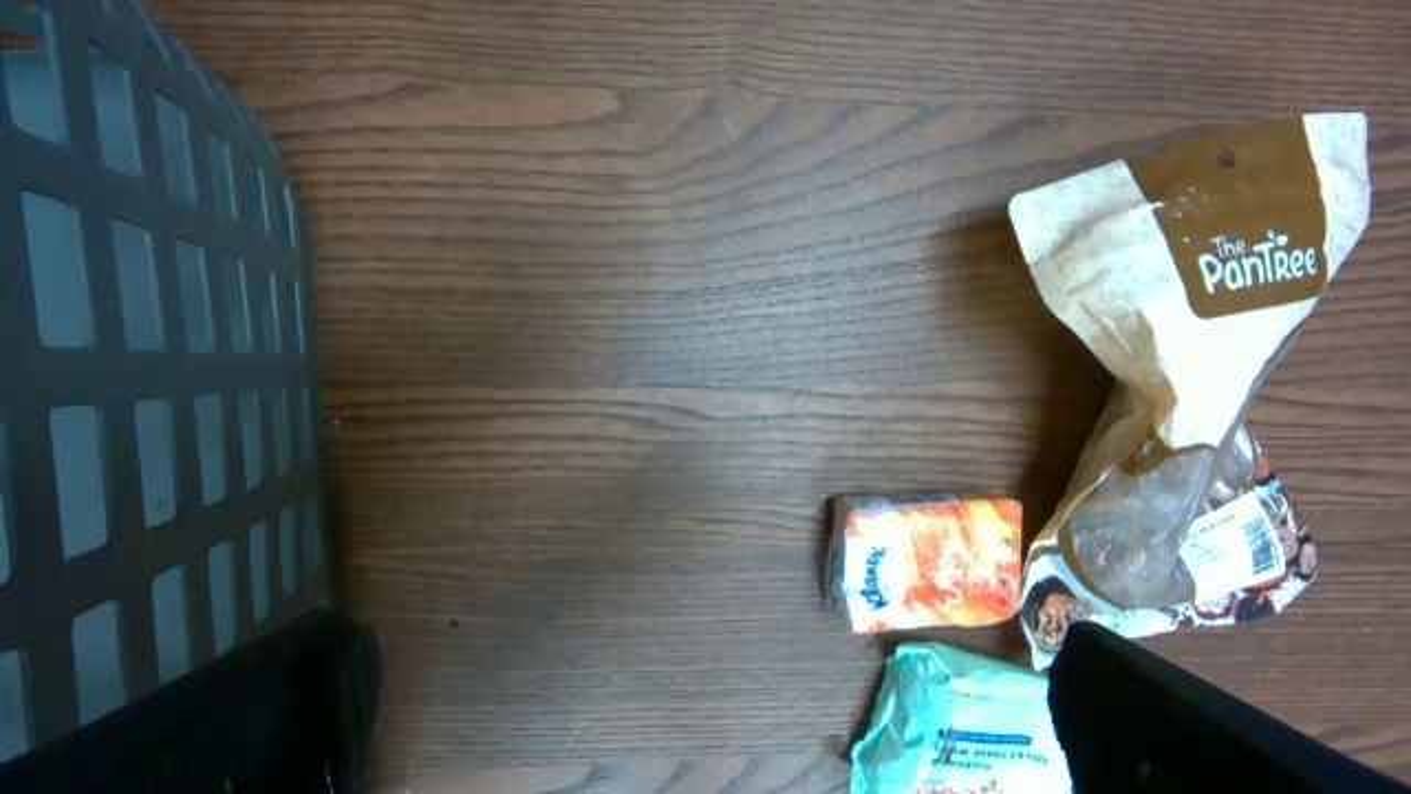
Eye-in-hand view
**Determine the physical width of the snack bag at pixel (x=922, y=550). (Unit: inches) Return JSON.**
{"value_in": 2.1}

**i need the depth for the white barcode label at pixel (x=1231, y=552)
(Unit: inches) Return JSON.**
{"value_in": 11.9}

**How far does the camera sit from the packet at pixel (x=1187, y=243), in inches? Return JSON.**
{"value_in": 9.7}

**What's the real length of the snack bag at pixel (x=922, y=550), longest dimension, in inches? Return JSON.**
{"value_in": 3.1}

